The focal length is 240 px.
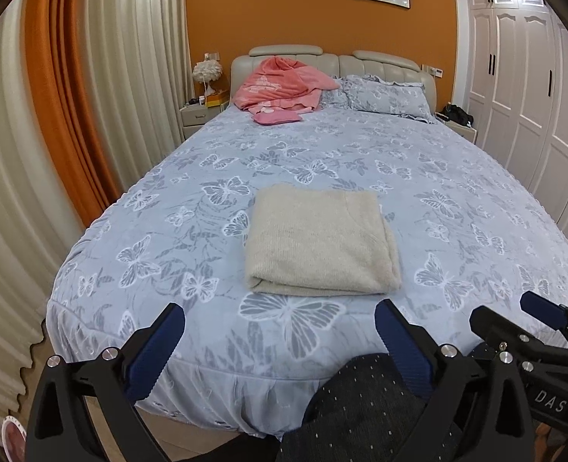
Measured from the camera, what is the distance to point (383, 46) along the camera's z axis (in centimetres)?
149.9

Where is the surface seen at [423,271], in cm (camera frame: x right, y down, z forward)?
(26.2, 7.5, 37.8)

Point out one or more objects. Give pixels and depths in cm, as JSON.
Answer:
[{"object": "cream knitted garment", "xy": [321, 241], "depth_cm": 35.9}, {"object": "blue butterfly bedspread", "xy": [413, 168], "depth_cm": 71.9}, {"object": "pillow", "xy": [386, 93], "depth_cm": 135.7}]

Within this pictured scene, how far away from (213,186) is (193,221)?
0.509 ft

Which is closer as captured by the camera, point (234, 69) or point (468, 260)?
point (468, 260)

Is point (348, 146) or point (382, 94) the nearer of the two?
point (348, 146)

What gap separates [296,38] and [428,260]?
2154mm

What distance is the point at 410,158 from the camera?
0.789 metres

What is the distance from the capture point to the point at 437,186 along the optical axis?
0.623m

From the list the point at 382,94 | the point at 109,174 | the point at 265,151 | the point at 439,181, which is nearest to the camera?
the point at 439,181

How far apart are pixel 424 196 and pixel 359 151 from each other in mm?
325

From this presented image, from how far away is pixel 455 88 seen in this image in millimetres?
1625

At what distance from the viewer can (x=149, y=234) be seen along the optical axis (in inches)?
18.83

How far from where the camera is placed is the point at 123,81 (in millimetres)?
1023

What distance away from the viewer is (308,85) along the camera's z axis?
4.508ft

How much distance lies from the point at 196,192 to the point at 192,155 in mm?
316

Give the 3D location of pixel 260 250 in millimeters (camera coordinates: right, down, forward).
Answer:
(-35, 28, 345)

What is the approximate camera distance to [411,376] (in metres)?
0.068
